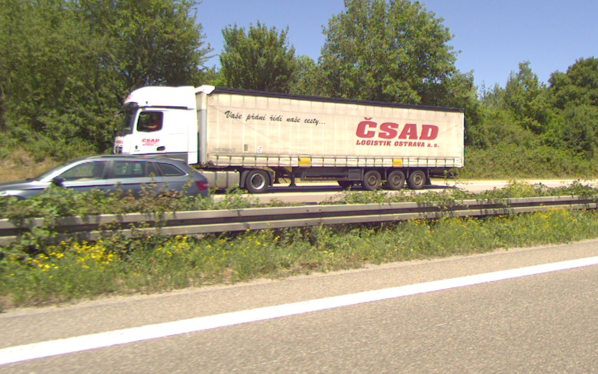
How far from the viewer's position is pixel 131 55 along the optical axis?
28.0m

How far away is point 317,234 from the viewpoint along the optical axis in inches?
310

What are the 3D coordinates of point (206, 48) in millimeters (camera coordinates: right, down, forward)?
(-6304, -9108, 33715)

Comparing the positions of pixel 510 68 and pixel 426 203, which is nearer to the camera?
pixel 426 203

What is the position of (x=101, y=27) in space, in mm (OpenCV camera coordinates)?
(-11875, -9286, 29915)

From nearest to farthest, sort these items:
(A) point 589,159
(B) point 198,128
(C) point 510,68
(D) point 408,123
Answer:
(B) point 198,128 → (D) point 408,123 → (A) point 589,159 → (C) point 510,68

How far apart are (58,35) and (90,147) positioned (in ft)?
19.5

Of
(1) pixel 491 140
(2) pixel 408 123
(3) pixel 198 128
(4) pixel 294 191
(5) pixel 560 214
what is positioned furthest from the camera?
(1) pixel 491 140

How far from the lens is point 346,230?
26.7 ft

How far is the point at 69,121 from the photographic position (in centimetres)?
2764

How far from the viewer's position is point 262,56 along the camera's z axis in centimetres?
3136

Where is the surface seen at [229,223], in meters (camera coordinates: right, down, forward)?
(-0.97, 0.49, 7.08)

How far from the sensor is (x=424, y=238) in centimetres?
777

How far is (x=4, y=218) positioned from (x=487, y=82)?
1890 inches

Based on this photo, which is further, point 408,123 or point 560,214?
point 408,123

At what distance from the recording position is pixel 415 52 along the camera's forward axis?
130 ft

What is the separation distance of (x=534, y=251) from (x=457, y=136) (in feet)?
59.8

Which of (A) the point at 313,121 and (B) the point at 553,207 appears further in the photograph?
(A) the point at 313,121

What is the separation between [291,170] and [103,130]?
19099 millimetres

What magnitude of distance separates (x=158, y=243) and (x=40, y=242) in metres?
1.36

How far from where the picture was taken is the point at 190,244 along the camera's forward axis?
6.68 meters

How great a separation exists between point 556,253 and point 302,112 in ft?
47.1

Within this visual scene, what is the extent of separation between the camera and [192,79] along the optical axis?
111 feet
